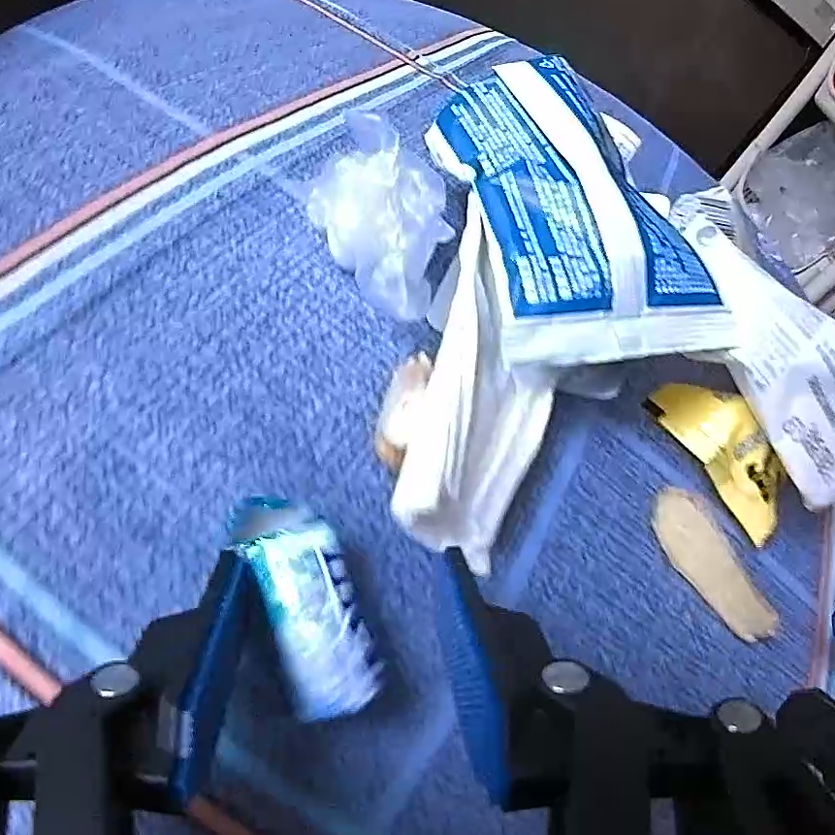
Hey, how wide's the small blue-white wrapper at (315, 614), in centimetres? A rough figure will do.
Something like 2 cm.
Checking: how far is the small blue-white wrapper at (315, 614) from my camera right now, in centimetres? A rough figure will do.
Estimated at 11 cm.
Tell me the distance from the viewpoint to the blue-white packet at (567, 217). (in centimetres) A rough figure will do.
The blue-white packet at (567, 217) sits about 16 cm away.
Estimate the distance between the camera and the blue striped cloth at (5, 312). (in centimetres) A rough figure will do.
14 cm.
